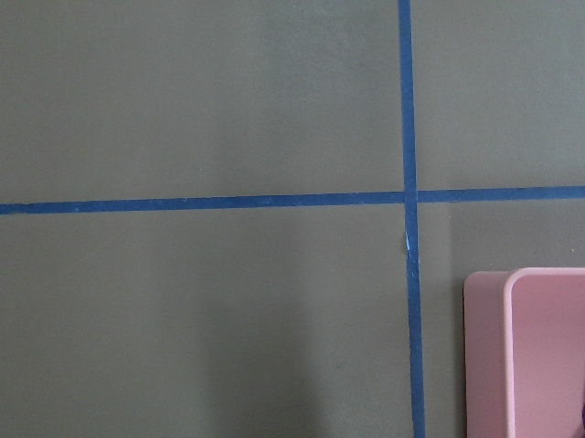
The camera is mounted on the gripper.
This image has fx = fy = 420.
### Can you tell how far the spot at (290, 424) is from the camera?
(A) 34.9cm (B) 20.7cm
A

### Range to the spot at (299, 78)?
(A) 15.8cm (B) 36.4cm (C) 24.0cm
B

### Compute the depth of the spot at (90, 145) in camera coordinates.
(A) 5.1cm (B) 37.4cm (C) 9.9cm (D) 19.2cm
B

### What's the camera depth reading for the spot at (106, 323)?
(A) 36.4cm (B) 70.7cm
A

